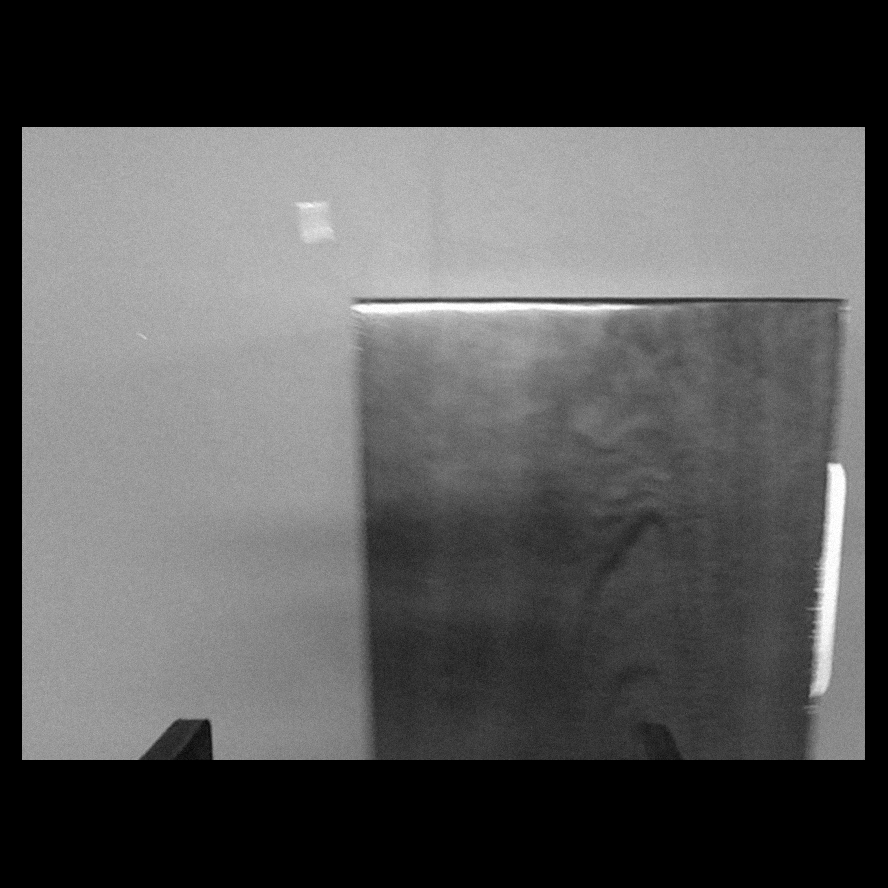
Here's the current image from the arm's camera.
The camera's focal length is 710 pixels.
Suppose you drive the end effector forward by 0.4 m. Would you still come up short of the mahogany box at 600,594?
No
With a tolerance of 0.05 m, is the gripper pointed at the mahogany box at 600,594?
No
